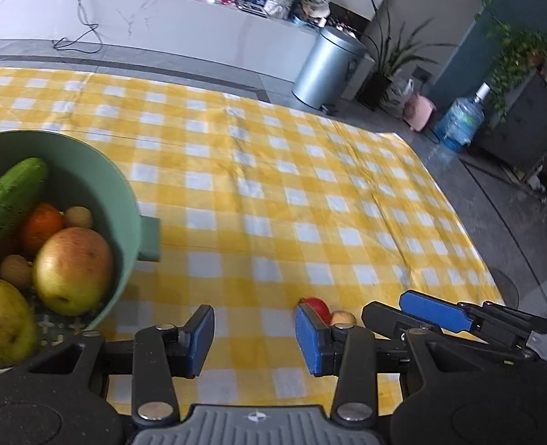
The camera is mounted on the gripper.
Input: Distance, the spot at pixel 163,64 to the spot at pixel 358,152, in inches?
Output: About 47.1 inches apart.
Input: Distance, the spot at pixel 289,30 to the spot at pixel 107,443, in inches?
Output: About 71.7 inches apart.
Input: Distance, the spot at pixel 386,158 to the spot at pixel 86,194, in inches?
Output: About 21.1 inches apart.
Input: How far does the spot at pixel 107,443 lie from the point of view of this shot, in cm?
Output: Roughly 4.5 centimeters.
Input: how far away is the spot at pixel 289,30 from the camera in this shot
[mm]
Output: Roughly 1545 millimeters.
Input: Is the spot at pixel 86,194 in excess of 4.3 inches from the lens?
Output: yes
